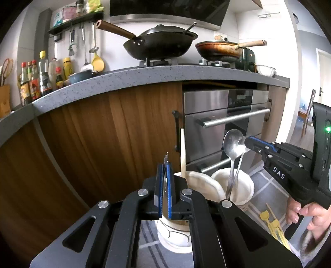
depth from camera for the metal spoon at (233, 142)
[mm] Looks like 202 millimetres.
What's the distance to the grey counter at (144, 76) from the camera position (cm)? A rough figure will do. I'd estimate 29 centimetres.
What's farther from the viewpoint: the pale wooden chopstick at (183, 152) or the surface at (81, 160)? the surface at (81, 160)
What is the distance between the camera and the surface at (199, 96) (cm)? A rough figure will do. It's about 40 centimetres away.
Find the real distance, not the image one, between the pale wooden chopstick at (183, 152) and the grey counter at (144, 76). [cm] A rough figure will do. Around 23 centimetres.
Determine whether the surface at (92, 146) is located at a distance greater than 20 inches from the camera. No
